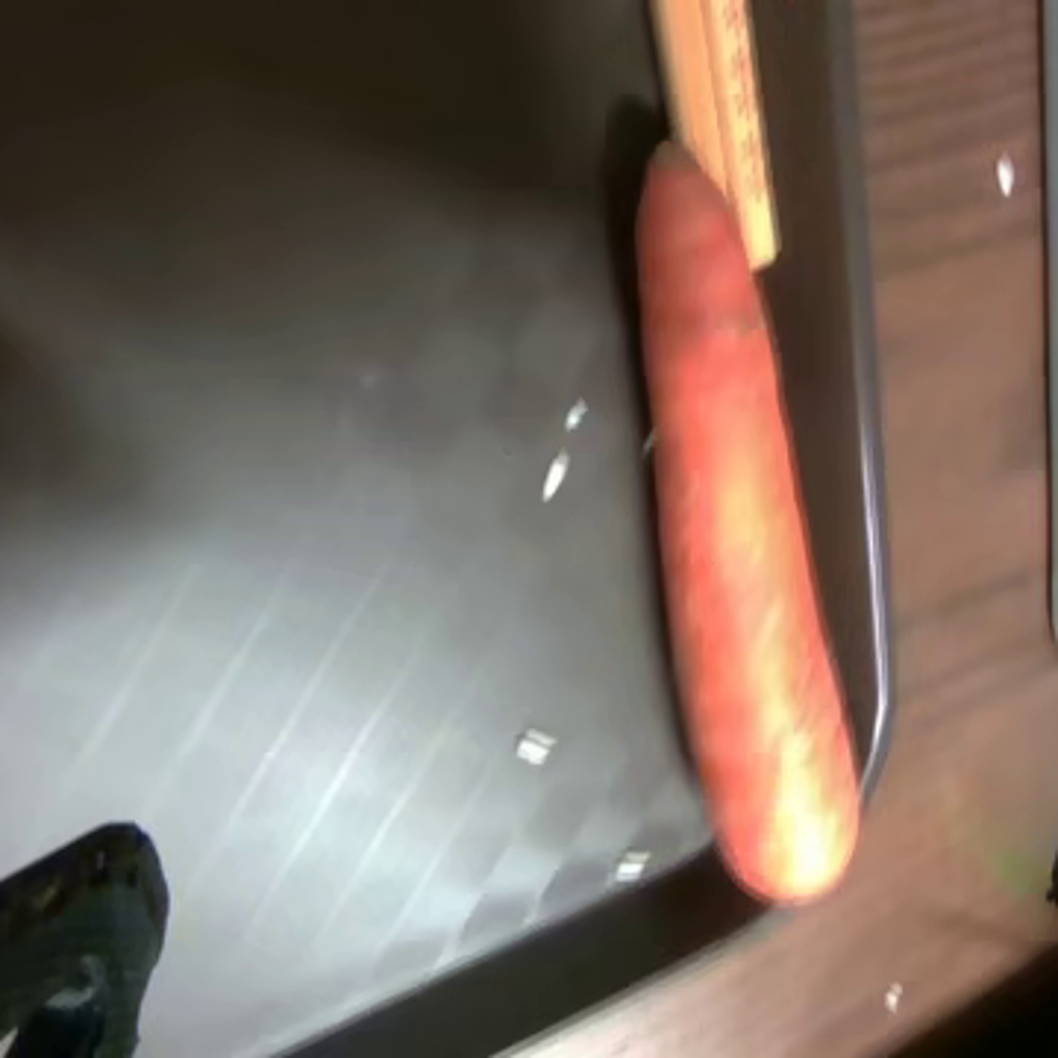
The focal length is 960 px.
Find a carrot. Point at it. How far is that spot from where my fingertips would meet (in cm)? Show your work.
Where the fingertips would meet: pixel (602, 868), depth ≈ 9.5 cm
Carrot: pixel (759, 689), depth ≈ 16.3 cm
Ahead = object depth - fingertip depth = 16.3 - 9.5 = 6.8 cm
Right of the fingertips ≈ 2.6 cm
Down from the fingertips ≈ -0.7 cm
Straight-line distance = √(ahead² + right² + down²) = √(6.8² + 2.6² + (-0.7)²) = 7.3 cm
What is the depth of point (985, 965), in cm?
26.3
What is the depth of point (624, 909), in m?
0.192
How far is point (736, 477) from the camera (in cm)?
15.4
